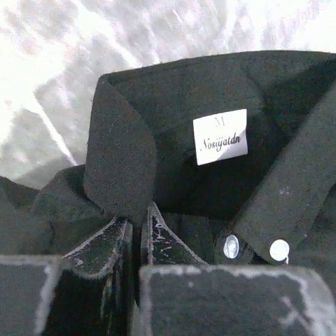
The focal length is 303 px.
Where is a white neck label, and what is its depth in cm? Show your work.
Position in the image: (219, 136)
Endpoints: (194, 142), (246, 132)
Apparent size = √((246 − 194)² + (142 − 132)²) = 53 px
Physical size ≈ 3.1 cm
Distance = focal length × physical size / apparent size = 303 × 3.1 / 53 = 17.7 cm
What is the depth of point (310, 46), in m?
0.280
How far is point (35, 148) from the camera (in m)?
0.271
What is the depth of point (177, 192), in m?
0.186
